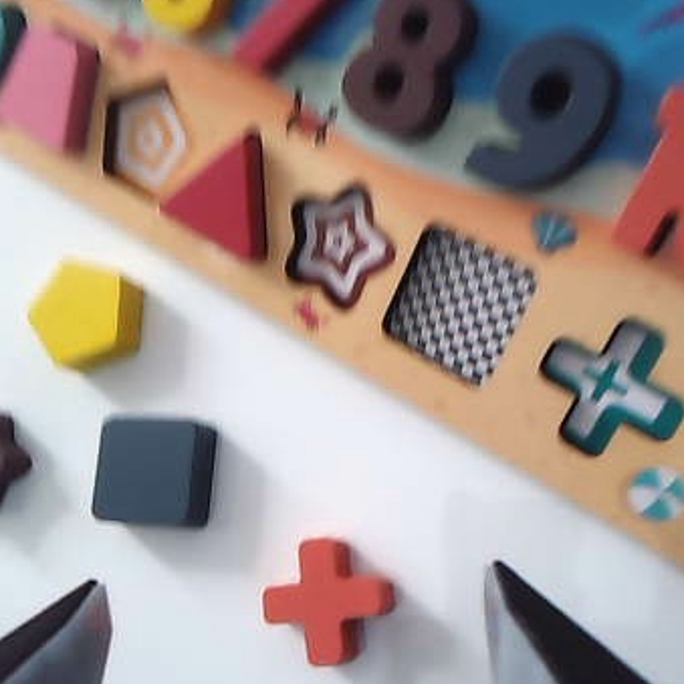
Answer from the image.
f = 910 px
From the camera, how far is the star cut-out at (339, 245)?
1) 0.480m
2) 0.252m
2
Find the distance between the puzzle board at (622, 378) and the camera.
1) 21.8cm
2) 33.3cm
1
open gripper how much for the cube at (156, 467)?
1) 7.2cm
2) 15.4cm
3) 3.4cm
3
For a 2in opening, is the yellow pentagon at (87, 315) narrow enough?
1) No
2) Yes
2
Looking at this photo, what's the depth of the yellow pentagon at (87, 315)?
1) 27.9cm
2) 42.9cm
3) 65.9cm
1
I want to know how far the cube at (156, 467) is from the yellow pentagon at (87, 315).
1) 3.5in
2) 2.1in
2
